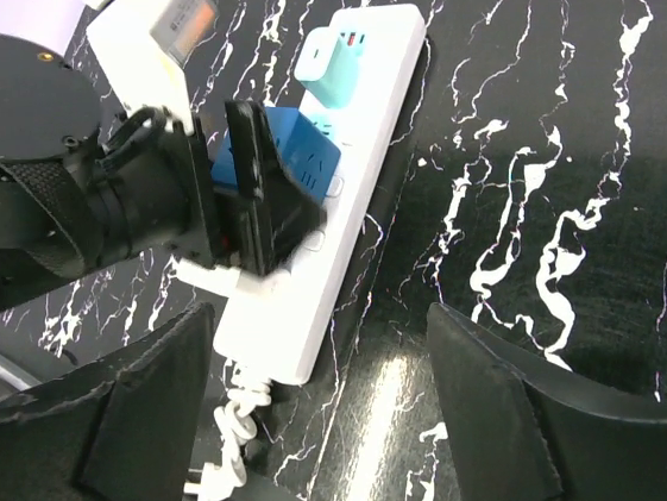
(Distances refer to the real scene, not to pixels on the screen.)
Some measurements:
Pixel (255, 240) and pixel (115, 419) are 18.7 cm apart.
Measured from the camera, pixel (93, 445) is 7.3 cm away.
The distance between the lens and pixel (371, 415) is 31.5 cm.
Measured from the camera, the farther of pixel (271, 168) and pixel (316, 417) is pixel (316, 417).
Of pixel (115, 419) and pixel (239, 110), the one with the larger depth is pixel (239, 110).
Pixel (255, 240) sits 26.4 cm from the camera.
